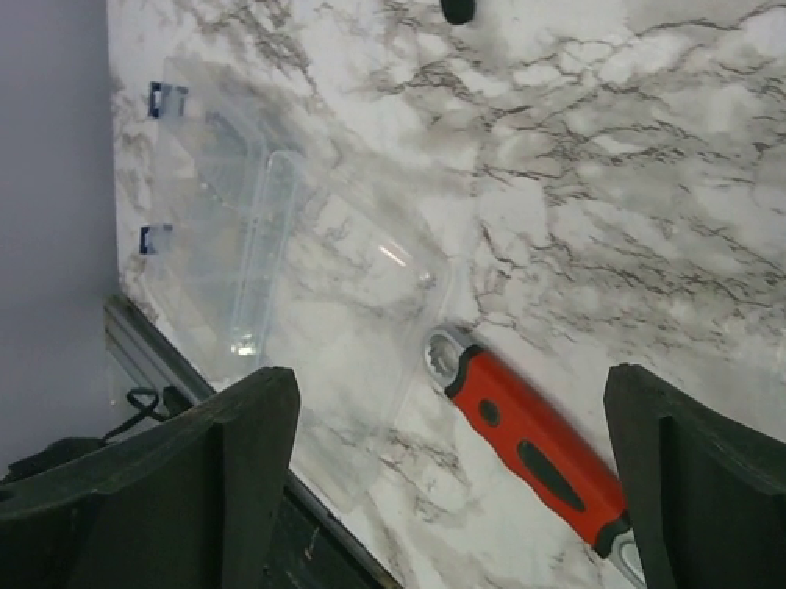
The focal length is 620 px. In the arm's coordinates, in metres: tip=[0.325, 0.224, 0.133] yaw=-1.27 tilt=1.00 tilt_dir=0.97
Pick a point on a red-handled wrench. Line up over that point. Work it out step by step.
Red-handled wrench: at (505, 410)
Where the gripper would land: (675, 312)
Offset right in the image: about -0.074 m
Offset up in the image: about -0.052 m
Image right, in the arm's axes = (cos(yaw), sin(yaw)) = (cos(-1.27), sin(-1.27)) = (0.296, -0.955)
Image up, in the arm's axes = (-sin(yaw), cos(yaw)) = (0.955, 0.296)
Move = offset right * image right + offset up * image up = -0.074 * (0.296, -0.955) + (-0.052) * (0.955, 0.296) = (-0.072, 0.055) m
Target = tip + move = (0.325, 0.224) + (-0.072, 0.055) = (0.253, 0.279) m
Distance to move = sqrt((-0.072)^2 + 0.055^2) = 0.091 m
Already lined up (within 0.02 m)? 0.091 >= 0.02, so no
